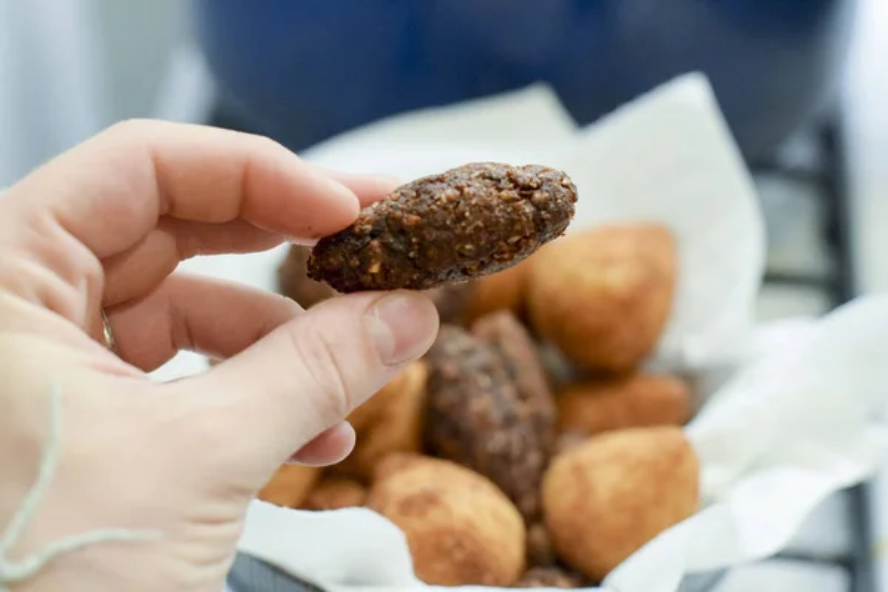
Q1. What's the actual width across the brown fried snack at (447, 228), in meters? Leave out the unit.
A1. 0.023

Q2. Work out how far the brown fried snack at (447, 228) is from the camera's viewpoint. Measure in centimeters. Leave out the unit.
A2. 35.9

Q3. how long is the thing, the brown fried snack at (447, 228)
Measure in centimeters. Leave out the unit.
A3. 6.1

